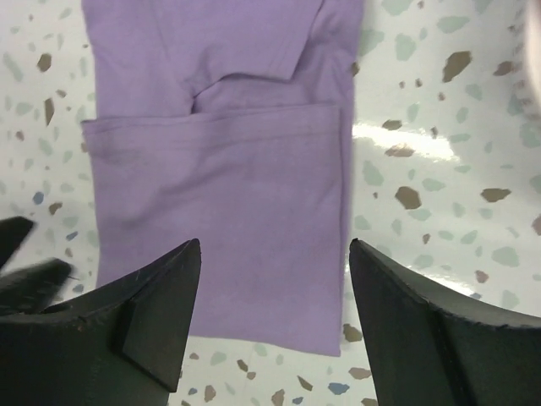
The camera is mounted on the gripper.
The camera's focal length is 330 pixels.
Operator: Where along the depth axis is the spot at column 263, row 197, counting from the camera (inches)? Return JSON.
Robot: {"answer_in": 11.4}
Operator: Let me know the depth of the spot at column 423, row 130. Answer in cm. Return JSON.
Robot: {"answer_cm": 25.2}
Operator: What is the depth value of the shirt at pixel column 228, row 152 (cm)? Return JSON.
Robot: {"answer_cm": 28.9}
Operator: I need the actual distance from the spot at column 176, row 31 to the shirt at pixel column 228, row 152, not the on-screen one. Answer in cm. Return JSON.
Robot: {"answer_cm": 11.2}
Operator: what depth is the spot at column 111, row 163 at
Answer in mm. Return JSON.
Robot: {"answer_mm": 316}
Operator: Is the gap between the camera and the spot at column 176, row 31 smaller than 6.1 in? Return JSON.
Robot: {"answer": false}
